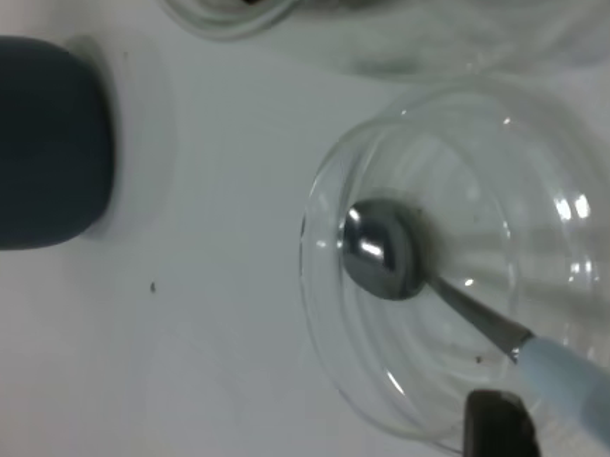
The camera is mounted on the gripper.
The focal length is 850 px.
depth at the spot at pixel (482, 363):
8.1in
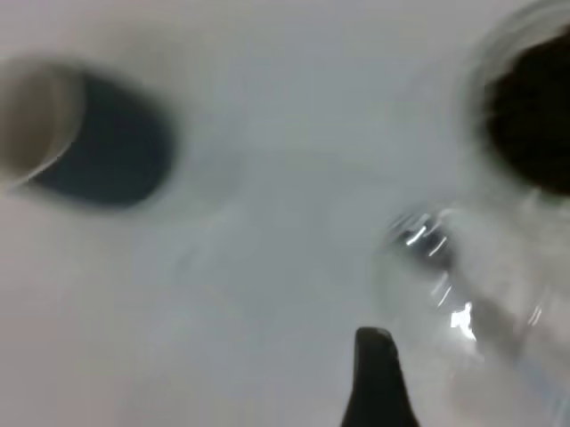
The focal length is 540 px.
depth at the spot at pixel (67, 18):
16.2in
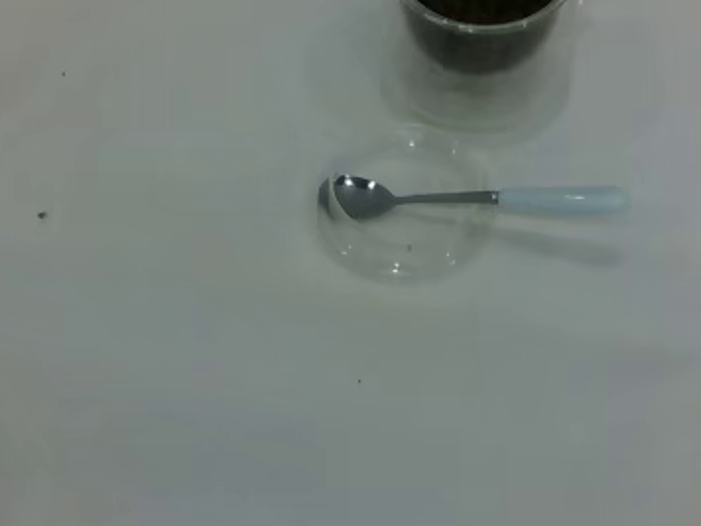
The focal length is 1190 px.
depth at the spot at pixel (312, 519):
19.4in
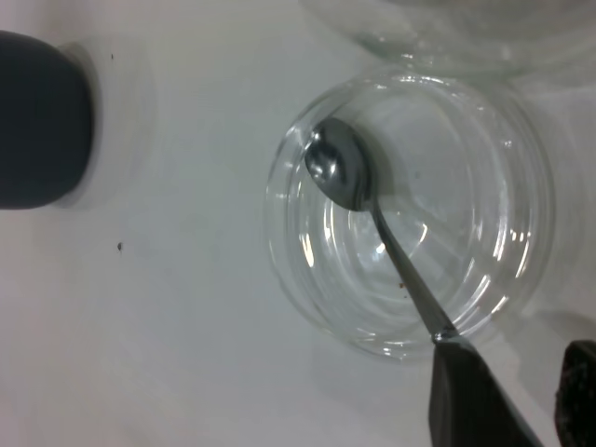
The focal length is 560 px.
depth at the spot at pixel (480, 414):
3.7in
